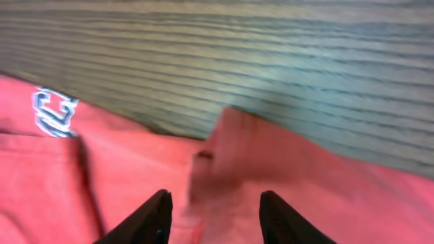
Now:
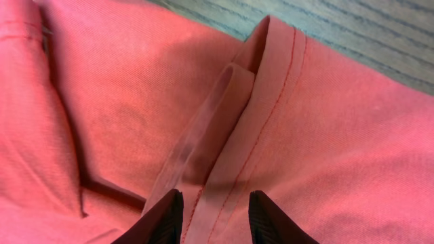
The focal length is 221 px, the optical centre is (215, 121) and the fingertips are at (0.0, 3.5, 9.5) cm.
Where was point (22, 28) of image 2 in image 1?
[65, 157]
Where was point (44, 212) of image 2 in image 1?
out of view
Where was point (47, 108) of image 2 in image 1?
[79, 206]
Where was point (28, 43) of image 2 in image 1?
[68, 165]
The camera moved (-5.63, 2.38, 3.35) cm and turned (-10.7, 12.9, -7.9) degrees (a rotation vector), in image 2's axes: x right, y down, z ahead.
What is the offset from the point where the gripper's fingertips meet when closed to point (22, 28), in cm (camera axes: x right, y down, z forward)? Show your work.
Same point in image 1: (65, 157)
Lens distortion: small
Corrected for the turn = (65, 157) rotated by (10.7, -12.9, 7.9) degrees = (-23, 89)
Parallax in y = 89 − 28 = 61 px
Pixels from centre = 89 − 121 = -32 px
Depth = (focal length × move down − pixels from centre × move ahead) ÷ parallax = (221 × 2.38 − (-32) × 3.35) ÷ 61 = (525.98 − (-107.2)) ÷ 61 = 633.18 ÷ 61 = 10.4 cm
Right of the camera = (x − centre x) × depth ÷ focal length = (22 − 215) × 10.4 ÷ 221 = -9.1 cm
Down from the camera = (y − centre y) × depth ÷ focal length = (28 − 121) × 10.4 ÷ 221 = -4.4 cm
From the fingertips = (right, down, depth) − fingertips = (-9.1, -4.4, 10.4) − (0.0, 3.5, 9.5) = (-9.1, -7.9, 0.9) cm
Would the fingertips close on that exact spot? no
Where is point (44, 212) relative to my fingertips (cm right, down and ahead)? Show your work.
Same point in image 1: out of view, so can't triangulate
Depth ≈ 11.2 cm
Right of the camera ≈ -8.8 cm
Down from the camera ≈ 4.7 cm
From the fingertips = (right, down, depth) − fingertips = (-8.8, 4.7, 11.2) − (0.0, 3.5, 9.5) = (-8.8, 1.2, 1.7) cm
Would the fingertips close on that exact spot? no
